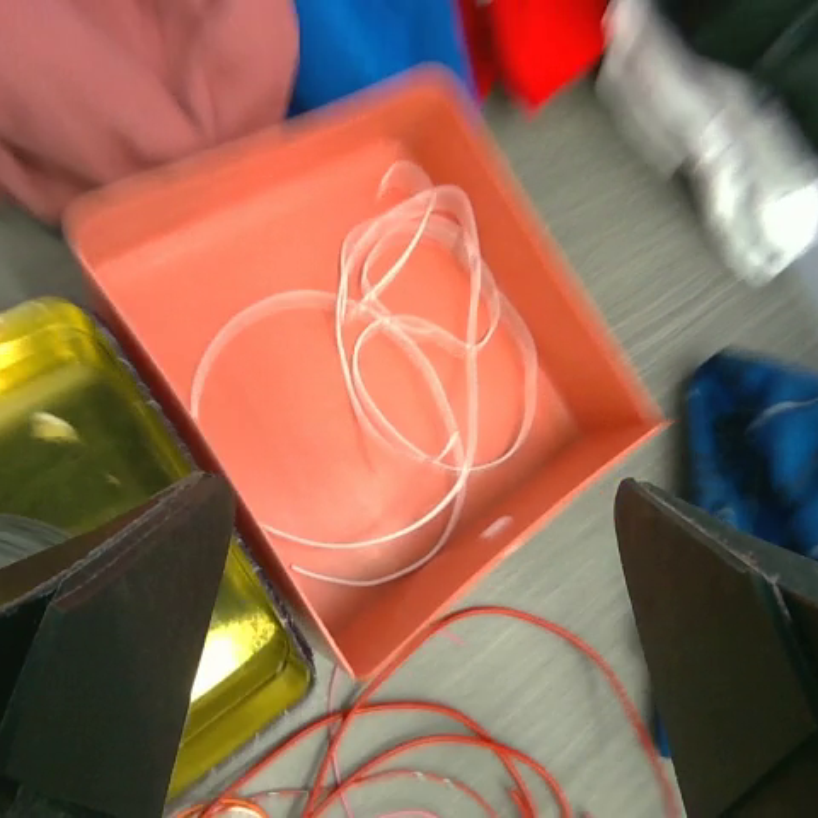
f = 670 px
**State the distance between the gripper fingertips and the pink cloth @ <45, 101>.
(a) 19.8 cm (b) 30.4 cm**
(a)

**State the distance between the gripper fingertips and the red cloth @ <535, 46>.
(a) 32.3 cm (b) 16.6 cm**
(a)

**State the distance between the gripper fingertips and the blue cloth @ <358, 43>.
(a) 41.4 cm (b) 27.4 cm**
(b)

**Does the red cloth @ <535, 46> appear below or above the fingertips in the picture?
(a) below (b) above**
(b)

